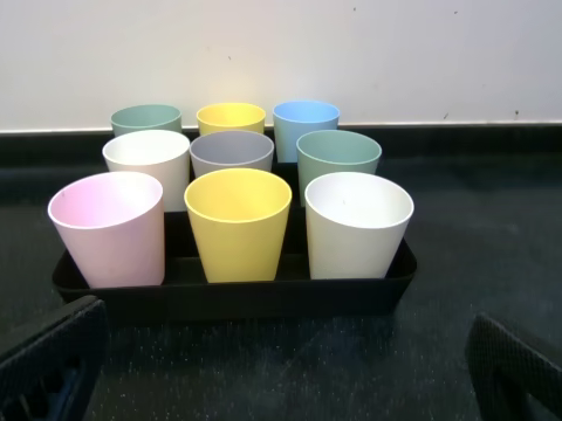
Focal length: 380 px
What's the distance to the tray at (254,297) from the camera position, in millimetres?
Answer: 266 mm.
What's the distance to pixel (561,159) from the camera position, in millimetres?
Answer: 549 mm.
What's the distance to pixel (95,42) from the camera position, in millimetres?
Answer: 423 mm.
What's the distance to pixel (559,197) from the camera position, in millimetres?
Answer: 453 mm.
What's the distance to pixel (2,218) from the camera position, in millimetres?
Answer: 388 mm.
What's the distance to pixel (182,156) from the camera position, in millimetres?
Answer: 332 mm.
